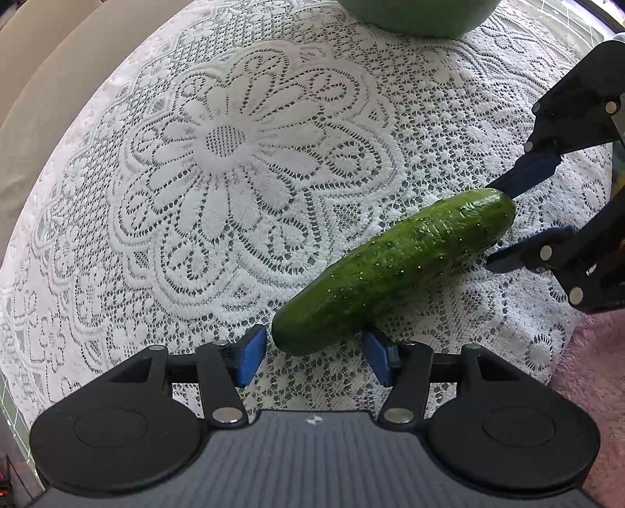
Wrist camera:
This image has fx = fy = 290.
The green cucumber is roughly 3 cm across.
From the viewpoint of this photo, the green cucumber is 13 cm away.
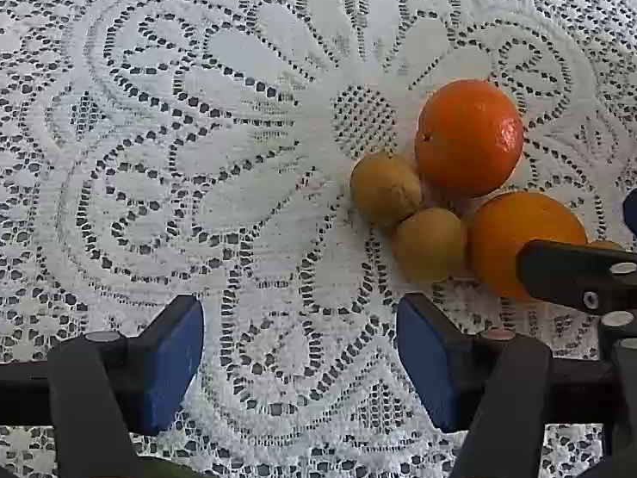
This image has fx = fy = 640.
The orange at pixel (x=469, y=138) is roughly 4 cm across.
From the viewpoint of this photo, the orange at pixel (x=469, y=138) is 22 cm away.
